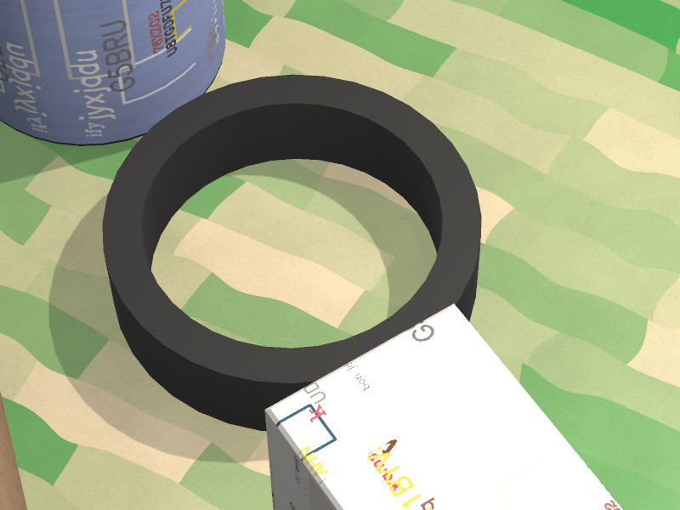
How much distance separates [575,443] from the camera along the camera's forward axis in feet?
1.525

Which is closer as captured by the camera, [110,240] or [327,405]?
[327,405]

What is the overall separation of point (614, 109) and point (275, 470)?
19.4cm

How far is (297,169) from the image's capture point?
1.686 feet

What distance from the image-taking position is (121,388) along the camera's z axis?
475 millimetres

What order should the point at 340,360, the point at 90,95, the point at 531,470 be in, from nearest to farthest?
the point at 531,470 < the point at 340,360 < the point at 90,95

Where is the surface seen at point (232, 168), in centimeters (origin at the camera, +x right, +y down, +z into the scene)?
(-2.9, -2.3, 51.3)

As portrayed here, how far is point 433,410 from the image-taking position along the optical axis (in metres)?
0.358

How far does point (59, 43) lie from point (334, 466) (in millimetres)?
173

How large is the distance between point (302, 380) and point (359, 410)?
9.1 centimetres

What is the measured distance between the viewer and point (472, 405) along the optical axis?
359 millimetres

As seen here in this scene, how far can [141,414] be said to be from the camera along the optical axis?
471mm

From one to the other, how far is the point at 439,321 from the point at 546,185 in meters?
0.149

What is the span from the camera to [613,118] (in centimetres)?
52.3

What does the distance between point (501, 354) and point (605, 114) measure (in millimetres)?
85

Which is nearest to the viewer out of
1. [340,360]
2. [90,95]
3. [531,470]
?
[531,470]

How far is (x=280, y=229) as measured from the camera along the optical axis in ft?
1.649

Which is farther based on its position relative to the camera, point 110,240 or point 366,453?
point 110,240

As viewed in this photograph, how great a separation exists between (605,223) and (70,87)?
0.146m

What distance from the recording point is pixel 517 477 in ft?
1.148

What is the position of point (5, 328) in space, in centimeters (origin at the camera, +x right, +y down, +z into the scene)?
(-8.6, 1.9, 48.6)

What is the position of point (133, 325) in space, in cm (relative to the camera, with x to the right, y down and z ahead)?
(-5.1, 1.8, 46.4)

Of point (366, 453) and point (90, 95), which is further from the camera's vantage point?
point (90, 95)
